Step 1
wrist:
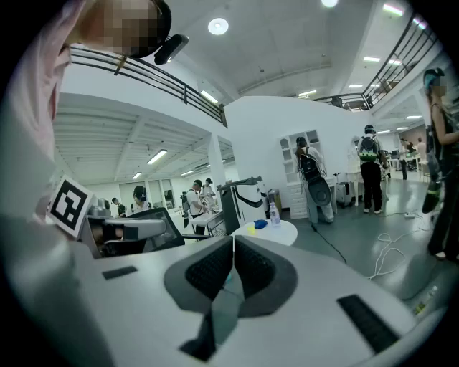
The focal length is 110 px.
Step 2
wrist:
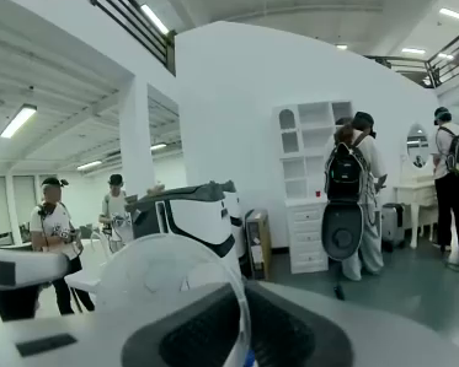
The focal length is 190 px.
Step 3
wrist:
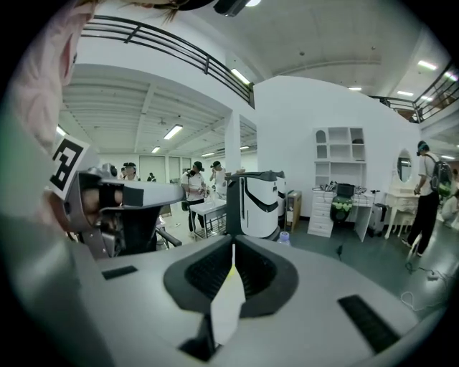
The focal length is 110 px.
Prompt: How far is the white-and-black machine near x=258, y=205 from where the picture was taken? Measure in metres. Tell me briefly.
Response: Roughly 1.24 m.

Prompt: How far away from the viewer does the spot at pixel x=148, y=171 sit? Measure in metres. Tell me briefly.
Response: Roughly 4.79 m.

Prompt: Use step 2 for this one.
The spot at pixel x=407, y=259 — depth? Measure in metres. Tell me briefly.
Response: Close to 1.36 m.

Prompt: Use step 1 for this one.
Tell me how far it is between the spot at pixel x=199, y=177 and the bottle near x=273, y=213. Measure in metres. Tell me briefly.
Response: Looks like 5.75 m.

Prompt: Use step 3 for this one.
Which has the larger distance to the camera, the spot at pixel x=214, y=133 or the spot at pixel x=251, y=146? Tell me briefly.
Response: The spot at pixel x=251, y=146 is further away.

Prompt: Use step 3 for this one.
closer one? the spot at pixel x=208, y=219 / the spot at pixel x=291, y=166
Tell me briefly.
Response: That's the spot at pixel x=208, y=219.

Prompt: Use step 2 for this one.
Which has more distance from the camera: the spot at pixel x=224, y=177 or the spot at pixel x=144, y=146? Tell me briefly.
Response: The spot at pixel x=224, y=177.

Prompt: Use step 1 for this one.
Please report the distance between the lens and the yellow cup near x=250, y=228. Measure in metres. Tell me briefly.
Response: Approximately 0.74 m.

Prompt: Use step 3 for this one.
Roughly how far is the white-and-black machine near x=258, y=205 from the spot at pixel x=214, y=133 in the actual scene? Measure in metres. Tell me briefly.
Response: About 3.28 m apart.

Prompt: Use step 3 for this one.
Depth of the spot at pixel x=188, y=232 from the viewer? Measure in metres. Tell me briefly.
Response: I'd estimate 2.12 m.

